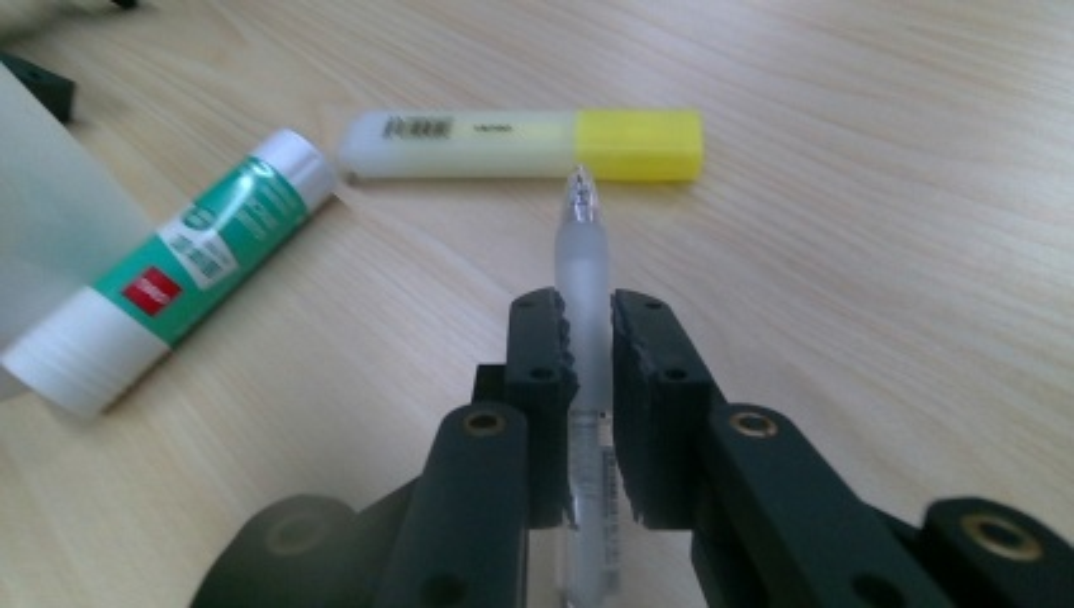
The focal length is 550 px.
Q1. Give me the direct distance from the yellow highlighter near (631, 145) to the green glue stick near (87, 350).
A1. About 16.2 centimetres.

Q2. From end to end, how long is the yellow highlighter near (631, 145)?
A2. About 11.8 centimetres.

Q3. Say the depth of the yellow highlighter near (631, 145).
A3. About 17.2 centimetres.

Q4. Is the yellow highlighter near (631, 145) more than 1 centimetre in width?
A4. Yep.

